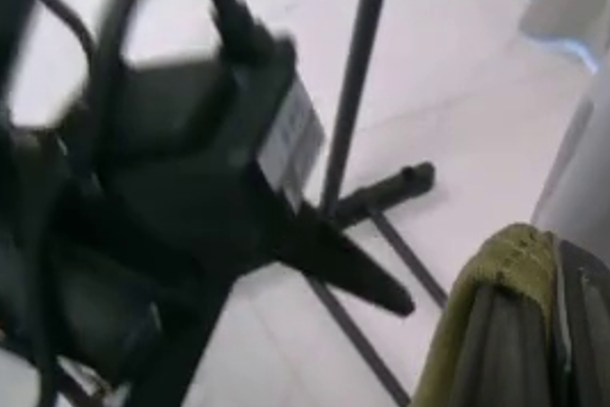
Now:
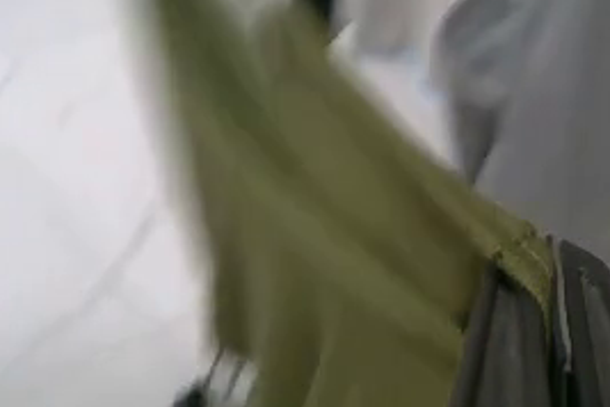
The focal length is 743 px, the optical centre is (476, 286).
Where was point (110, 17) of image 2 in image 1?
out of view
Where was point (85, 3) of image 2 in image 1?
out of view
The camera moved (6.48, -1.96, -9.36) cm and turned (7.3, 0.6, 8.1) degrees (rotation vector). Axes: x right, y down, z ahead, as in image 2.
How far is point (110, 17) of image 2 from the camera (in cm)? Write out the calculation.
Match in image 1: out of view, so can't triangulate
Depth by eye ≈ 162.4 cm
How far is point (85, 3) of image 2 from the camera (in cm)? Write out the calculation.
Match in image 1: out of view, so can't triangulate
Depth by eye ≈ 163.7 cm
